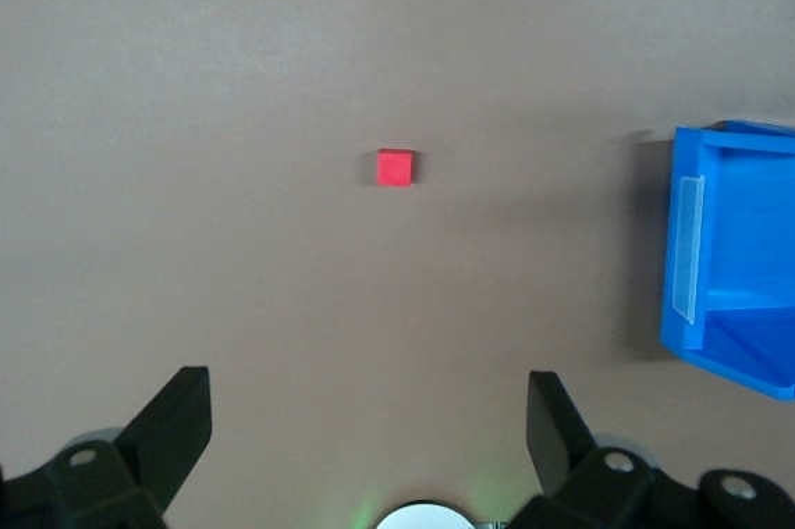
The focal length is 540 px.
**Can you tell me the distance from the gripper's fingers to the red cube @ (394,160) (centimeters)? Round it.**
41 centimeters.

